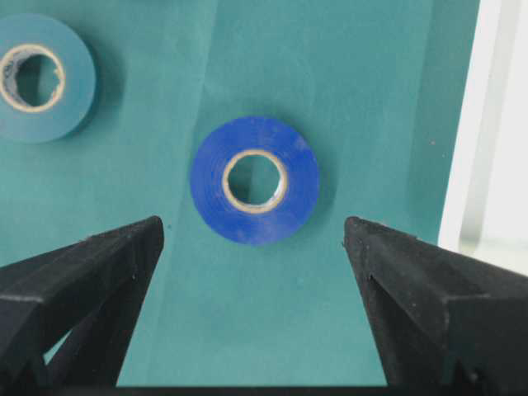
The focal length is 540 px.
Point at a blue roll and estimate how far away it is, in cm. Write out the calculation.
Location: (254, 179)
Edges: (190, 181), (318, 181)
Size in pixels = 318 - 190 = 128 px
Actual size ≈ 7.1 cm
Depth = focal length · actual size / size in pixels = 540 · 7.1 / 128 = 30.0 cm
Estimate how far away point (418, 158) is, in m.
0.319
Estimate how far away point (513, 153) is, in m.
0.322
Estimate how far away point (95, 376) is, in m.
0.115
